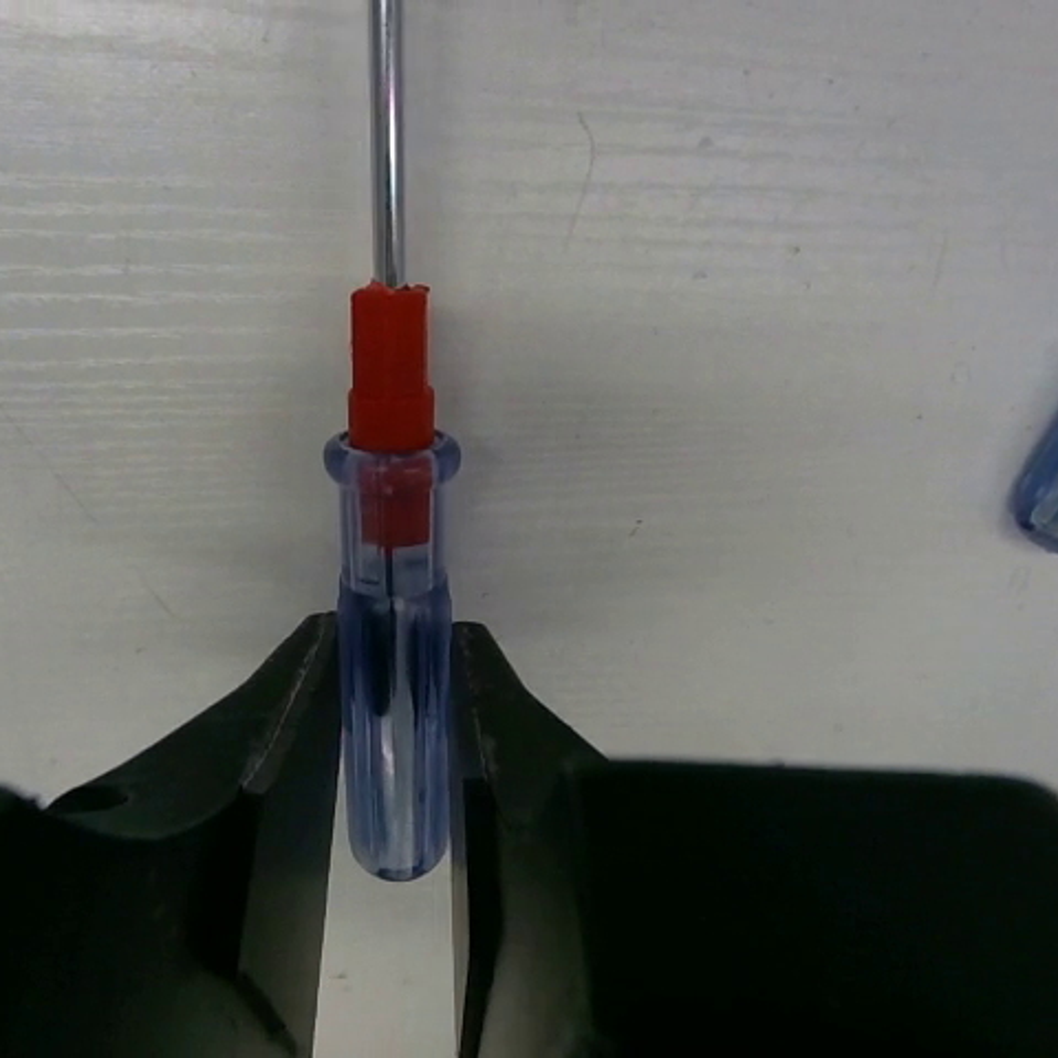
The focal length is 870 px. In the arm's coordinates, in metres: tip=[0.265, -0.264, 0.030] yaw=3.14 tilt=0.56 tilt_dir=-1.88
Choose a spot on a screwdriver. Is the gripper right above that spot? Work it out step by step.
Screwdriver: at (391, 499)
Going straight down, the gripper lands at: (391, 640)
Gap right in the picture: about -0.001 m
Gap up in the picture: about 0.029 m
Picture right, in the arm's axes = (cos(yaw), sin(yaw)) = (cos(3.14), sin(3.14)) = (-1.000, 0.002)
Picture up, in the arm's axes = (-sin(yaw), cos(yaw)) = (-0.002, -1.000)
Move = gap right * picture right + gap up * picture up = -0.001 * (-1.000, 0.002) + 0.029 * (-0.002, -1.000) = (0.001, -0.029) m
New position = tip + move = (0.265, -0.264) + (0.001, -0.029) = (0.266, -0.293) m
Length of the move = sqrt(0.001^2 + (-0.029)^2) = 0.029 m
Lined up (within 0.02 m)? 0.029 >= 0.02, so no
